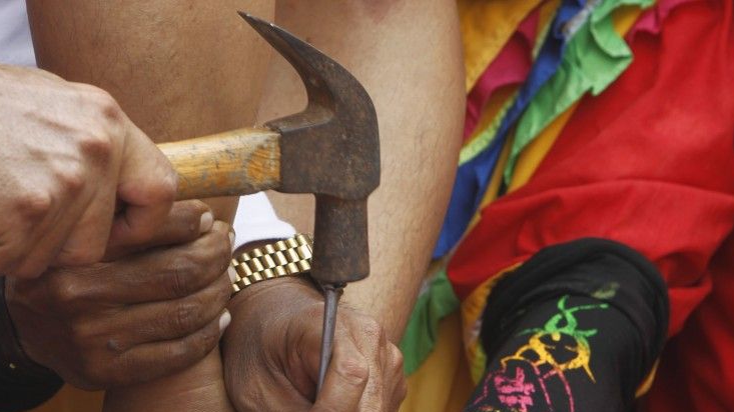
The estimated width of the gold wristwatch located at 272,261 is 1.9 cm.
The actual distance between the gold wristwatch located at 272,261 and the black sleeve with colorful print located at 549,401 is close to 20.0 cm.
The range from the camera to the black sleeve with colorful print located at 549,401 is 120.4 cm.
